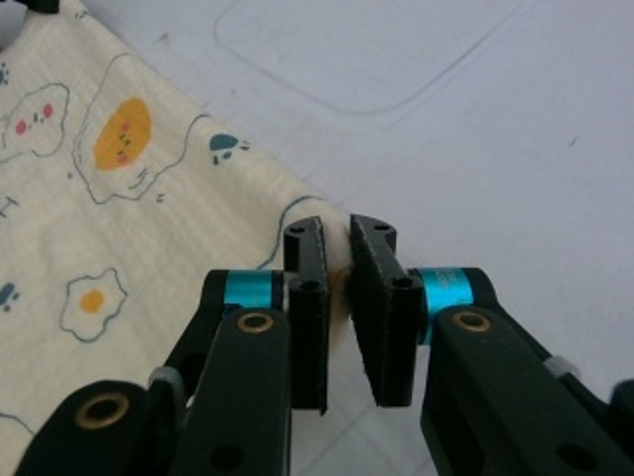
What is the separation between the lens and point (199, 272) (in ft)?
0.521

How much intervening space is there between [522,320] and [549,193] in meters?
0.046

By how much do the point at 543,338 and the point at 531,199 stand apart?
4.7cm

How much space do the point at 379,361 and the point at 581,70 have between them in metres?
0.150

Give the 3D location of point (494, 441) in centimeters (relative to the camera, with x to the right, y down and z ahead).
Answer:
(2.1, 2.4, 5.2)

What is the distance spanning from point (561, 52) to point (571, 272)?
0.097 meters

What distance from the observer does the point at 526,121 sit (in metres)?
0.161

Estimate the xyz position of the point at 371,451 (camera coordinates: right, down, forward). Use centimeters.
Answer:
(1.4, 5.7, 11.6)

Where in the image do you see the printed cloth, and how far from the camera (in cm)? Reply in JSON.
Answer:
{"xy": [70, 219], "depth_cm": 19.4}

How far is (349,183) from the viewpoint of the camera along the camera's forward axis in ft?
0.538

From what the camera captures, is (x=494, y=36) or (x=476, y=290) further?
(x=494, y=36)

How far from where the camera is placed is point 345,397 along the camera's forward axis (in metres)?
0.124

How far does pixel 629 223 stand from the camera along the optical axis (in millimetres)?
133

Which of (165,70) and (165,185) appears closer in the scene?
(165,185)

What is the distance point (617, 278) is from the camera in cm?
12.6

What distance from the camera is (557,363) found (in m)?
0.065

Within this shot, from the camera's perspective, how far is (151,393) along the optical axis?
5.8 centimetres

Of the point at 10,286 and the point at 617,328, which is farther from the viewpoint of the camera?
the point at 10,286
